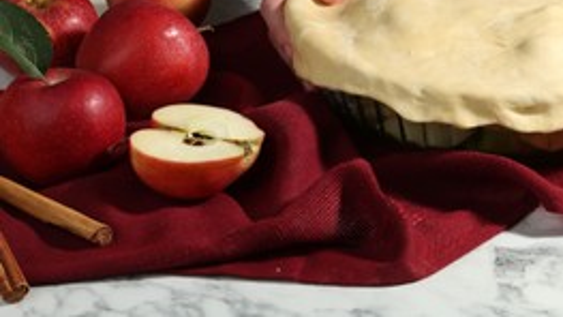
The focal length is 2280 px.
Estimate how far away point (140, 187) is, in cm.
131.5
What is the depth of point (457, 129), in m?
1.316
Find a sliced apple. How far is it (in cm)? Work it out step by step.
Position in the image: (193, 151)
Edges: (131, 161), (264, 138)
Apparent size = √((264 - 131)² + (161 - 138)²) = 135 px
Real size ≈ 7.7 cm
Depth = focal length × real size / apparent size = 2280 × 7.7 / 135 = 130.0 cm
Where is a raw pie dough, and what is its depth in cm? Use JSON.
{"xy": [495, 33], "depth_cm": 135.8}
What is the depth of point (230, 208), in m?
1.289
